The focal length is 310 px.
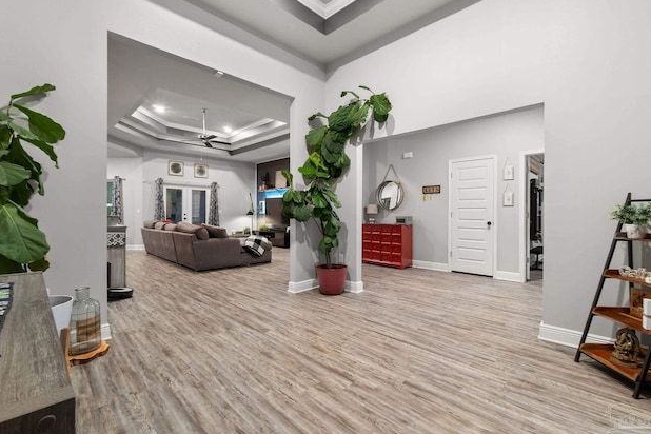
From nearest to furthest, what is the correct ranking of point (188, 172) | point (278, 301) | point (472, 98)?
point (472, 98) < point (278, 301) < point (188, 172)

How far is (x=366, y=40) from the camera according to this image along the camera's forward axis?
3.76 meters

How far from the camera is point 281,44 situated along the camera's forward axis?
377 centimetres

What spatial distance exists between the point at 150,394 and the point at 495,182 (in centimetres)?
525

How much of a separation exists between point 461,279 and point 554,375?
3.03m

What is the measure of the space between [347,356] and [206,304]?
77.0 inches

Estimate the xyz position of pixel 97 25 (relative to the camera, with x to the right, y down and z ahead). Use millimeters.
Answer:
(-1796, -1507, 2453)

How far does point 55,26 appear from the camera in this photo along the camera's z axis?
229 centimetres

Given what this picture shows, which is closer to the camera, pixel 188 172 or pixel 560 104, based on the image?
pixel 560 104

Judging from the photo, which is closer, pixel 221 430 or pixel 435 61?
pixel 221 430

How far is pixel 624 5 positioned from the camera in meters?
2.19

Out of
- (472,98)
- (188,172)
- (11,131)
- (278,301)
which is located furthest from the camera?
(188,172)

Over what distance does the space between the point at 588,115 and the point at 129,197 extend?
9606mm

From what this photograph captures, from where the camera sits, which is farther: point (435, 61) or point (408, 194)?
point (408, 194)

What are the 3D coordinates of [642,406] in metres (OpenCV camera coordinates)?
(1.74, 1.04, 1.71)

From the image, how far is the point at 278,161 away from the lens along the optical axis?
10.1 metres

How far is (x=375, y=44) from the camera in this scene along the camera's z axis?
3.77 metres

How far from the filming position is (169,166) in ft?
29.7

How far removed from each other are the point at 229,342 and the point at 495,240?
14.5 ft

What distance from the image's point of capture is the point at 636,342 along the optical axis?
6.38ft

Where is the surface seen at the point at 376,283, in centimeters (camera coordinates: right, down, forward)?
(76, 99, 462)

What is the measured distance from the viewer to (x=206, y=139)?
680 centimetres

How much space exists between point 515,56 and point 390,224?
3.72 m
